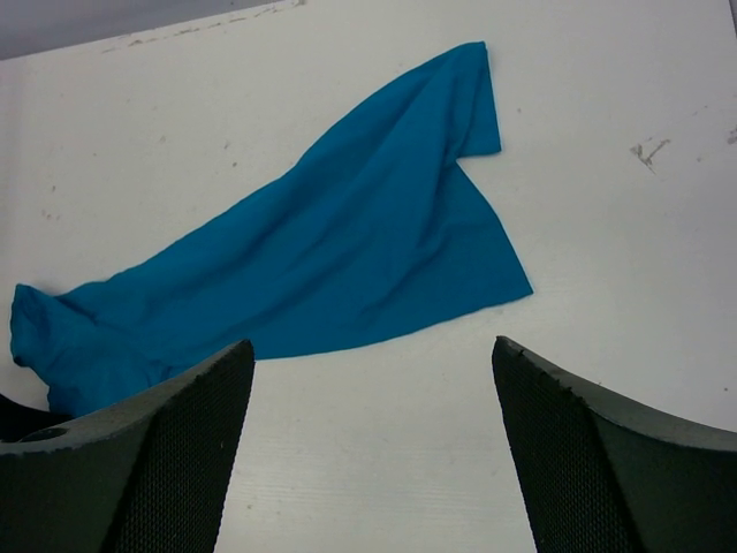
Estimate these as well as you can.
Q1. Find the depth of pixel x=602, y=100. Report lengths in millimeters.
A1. 451

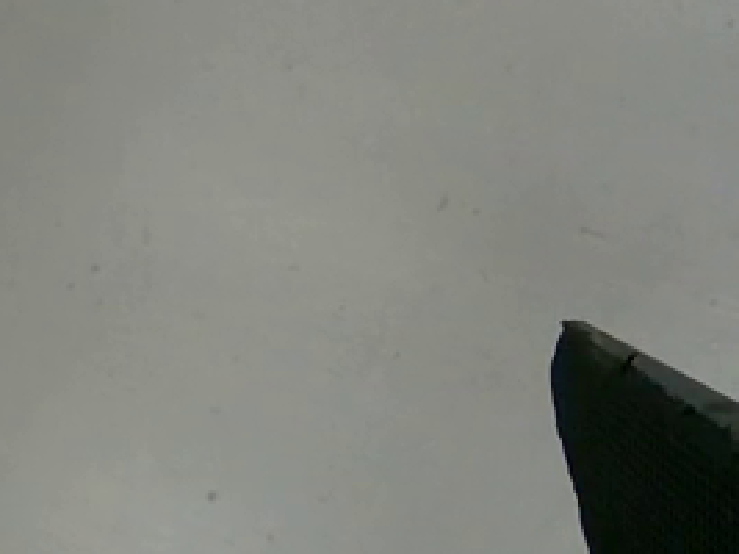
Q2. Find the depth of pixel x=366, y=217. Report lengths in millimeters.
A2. 480

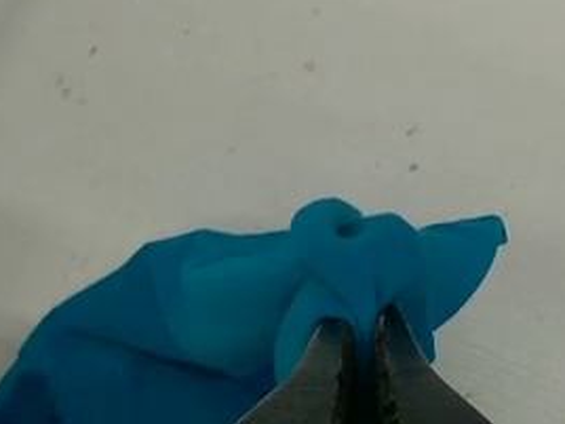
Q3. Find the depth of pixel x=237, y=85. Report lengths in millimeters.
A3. 611

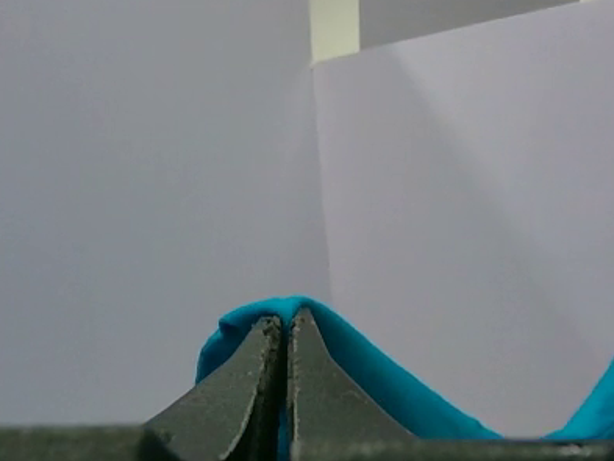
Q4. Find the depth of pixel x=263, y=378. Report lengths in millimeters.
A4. 97

